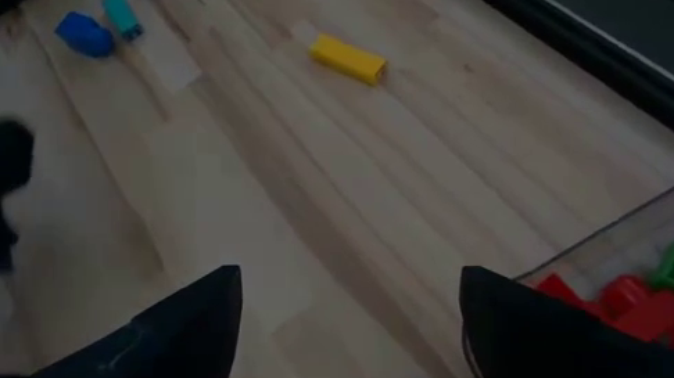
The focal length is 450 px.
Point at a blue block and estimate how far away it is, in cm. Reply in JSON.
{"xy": [88, 38], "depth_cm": 50.3}
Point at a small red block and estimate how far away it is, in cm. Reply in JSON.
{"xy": [663, 310], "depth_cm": 26.5}
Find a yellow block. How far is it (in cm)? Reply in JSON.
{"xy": [358, 64], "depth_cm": 41.5}
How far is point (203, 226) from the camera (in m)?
0.40
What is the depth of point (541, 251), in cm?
33.0
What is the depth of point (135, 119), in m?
0.47
